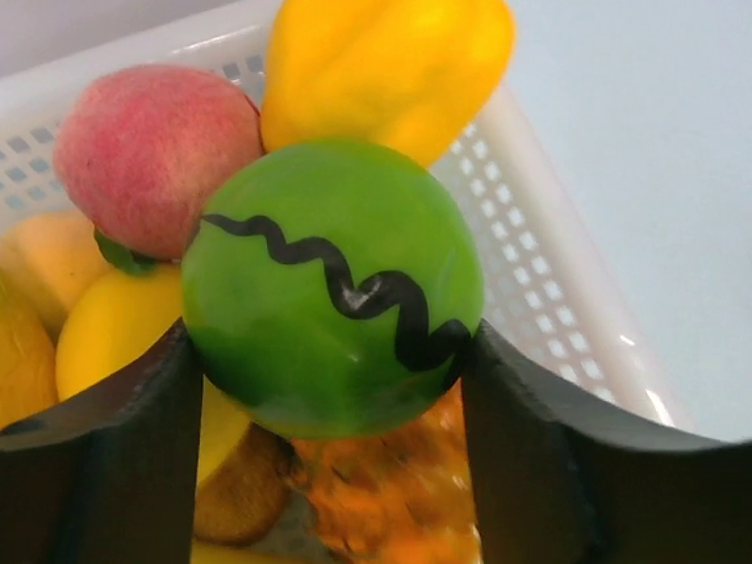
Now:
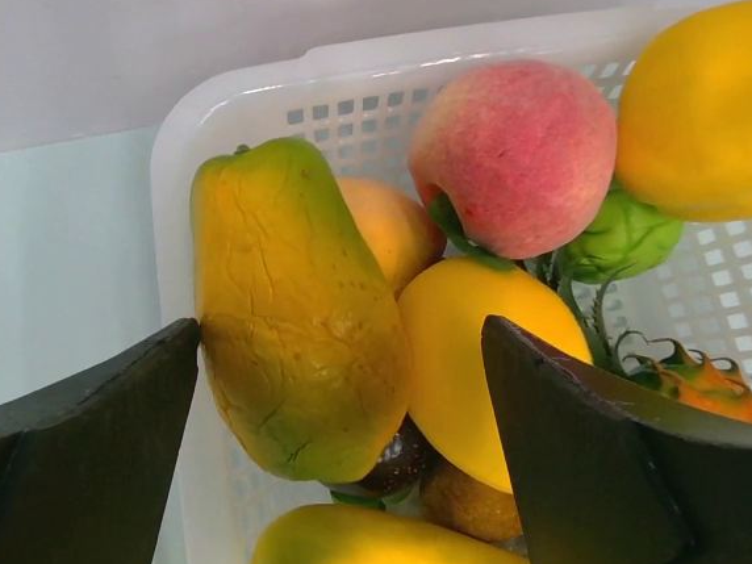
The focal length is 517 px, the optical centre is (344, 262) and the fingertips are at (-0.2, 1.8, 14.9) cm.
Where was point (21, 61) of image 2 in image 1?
out of view
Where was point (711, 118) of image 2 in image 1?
[296, 87]
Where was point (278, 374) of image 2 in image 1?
out of view
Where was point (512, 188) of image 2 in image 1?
[109, 194]
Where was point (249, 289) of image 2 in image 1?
out of view
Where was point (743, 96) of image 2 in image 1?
[313, 61]
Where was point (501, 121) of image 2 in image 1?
[84, 132]
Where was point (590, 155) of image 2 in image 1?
[184, 146]
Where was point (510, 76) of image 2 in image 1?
[103, 86]
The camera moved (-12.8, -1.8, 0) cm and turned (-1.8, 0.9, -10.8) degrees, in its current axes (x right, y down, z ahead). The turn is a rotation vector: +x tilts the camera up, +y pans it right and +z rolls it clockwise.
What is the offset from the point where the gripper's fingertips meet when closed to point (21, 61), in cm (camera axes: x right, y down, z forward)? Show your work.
In image 1: out of view, so can't triangulate
Depth by eye ~ 22.7 cm
Right of the camera ~ -14.4 cm
Down from the camera ~ -8.9 cm
From the fingertips = (right, down, depth) - fingertips = (-14.4, -8.9, 22.7) - (-0.2, 1.8, 14.9) = (-14.2, -10.7, 7.8) cm
Would the fingertips close on that exact spot? no
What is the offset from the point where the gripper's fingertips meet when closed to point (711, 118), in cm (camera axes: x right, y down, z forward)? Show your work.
In image 1: (296, 87)
Lens distortion: small
Without the rotation = (296, 87) rotated by (1.8, -0.9, 10.8) degrees = (323, 62)
Disparity in x = 323 - 711 = -388 px
Pixels from centre = 323 - 344 = -21 px
Depth = (focal length * move right - pixels from centre * move ahead) / disparity = (517 * (-12.8) - (-21) * 0) / (-388) = (-6617.6 - 0) / (-388) = -6617.6 / (-388) = 17.1 cm
Right of the camera ~ 12.4 cm
Down from the camera ~ -4.8 cm
From the fingertips = (right, down, depth) - fingertips = (12.4, -4.8, 17.1) - (-0.2, 1.8, 14.9) = (12.6, -6.6, 2.2) cm
Would the fingertips close on that exact spot? no
